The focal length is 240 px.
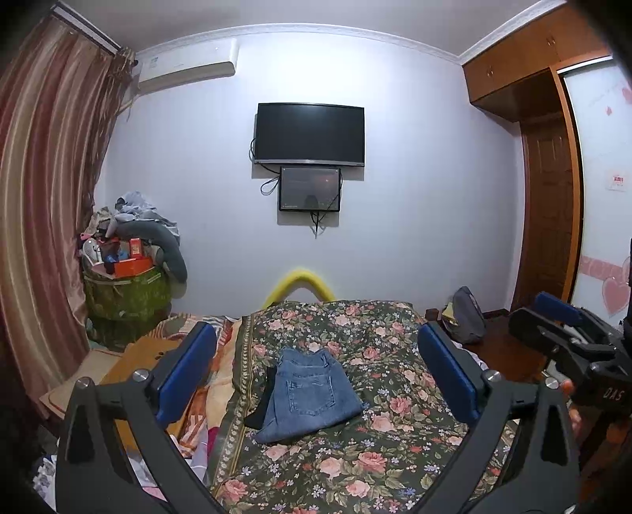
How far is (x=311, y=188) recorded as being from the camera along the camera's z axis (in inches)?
59.87

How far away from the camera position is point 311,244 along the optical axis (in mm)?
1666

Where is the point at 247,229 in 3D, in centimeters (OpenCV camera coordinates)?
(-47.9, -17.6, 160.3)

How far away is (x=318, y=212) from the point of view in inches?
64.08

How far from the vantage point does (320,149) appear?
58.34 inches

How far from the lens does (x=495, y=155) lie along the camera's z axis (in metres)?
1.671

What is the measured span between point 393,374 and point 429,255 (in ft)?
4.600

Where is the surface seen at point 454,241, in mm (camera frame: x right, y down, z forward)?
(1128, -112, 1769)

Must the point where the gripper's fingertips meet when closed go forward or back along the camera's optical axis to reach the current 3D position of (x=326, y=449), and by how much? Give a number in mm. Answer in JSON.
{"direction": "forward", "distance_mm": 212}

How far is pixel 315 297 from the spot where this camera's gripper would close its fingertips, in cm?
161.5

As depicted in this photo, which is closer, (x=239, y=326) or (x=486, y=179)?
(x=239, y=326)

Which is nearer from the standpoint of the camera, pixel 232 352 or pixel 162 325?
pixel 232 352

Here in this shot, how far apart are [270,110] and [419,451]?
5.874 feet

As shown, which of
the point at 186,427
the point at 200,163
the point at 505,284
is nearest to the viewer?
the point at 186,427

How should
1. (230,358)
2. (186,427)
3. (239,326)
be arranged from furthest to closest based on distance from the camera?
1. (239,326)
2. (230,358)
3. (186,427)

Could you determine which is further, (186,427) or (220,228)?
(220,228)

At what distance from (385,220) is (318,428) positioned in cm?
148.5

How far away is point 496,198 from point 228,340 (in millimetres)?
2343

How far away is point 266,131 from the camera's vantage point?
56.20 inches

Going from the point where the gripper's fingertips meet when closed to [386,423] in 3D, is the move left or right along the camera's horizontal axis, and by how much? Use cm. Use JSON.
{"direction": "right", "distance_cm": 15.0}

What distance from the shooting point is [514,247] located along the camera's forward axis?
1864 mm

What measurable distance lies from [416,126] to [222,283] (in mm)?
1876

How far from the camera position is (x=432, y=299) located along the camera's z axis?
1.842 metres

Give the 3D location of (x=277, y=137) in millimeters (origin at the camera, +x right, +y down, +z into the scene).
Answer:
(-258, -766, 1442)

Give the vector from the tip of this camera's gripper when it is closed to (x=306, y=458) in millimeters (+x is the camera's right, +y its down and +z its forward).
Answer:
(-20, 341, 202)

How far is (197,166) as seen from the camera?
4.864ft

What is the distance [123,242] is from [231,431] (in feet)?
4.823
